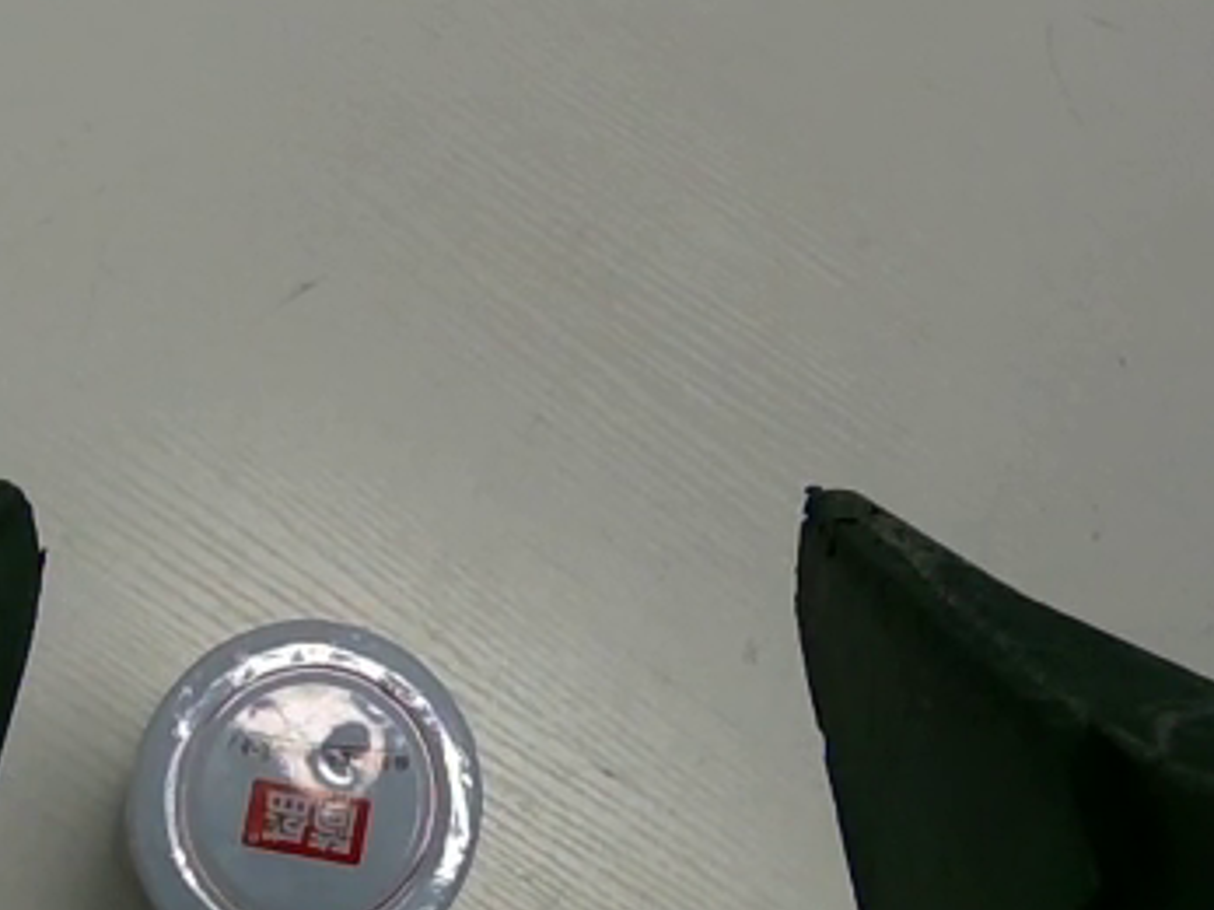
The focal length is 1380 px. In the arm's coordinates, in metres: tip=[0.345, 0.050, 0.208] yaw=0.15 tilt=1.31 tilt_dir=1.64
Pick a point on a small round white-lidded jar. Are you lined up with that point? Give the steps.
Small round white-lidded jar: pixel (302, 796)
Spot straight below the gripper: (269, 685)
Gap right in the picture ≈ 0.006 m
Gap up in the picture ≈ -0.018 m
Picture right, in the arm's axes = (cos(yaw), sin(yaw)) = (cos(0.15), sin(0.15)) = (0.989, 0.149)
Picture up, in the arm's axes = (-sin(yaw), cos(yaw)) = (-0.149, 0.989)
Move = gap right × picture right + gap up × picture up = 0.006 × (0.989, 0.149) + (-0.018) × (-0.149, 0.989) = (0.009, -0.017) m
New position = tip + move = (0.345, 0.050) + (0.009, -0.017) = (0.354, 0.033) m
Length of the move = √(0.009² + (-0.017)²) = 0.019 m
Lined up (within 0.02 m)? 0.019 < 0.02, so yes
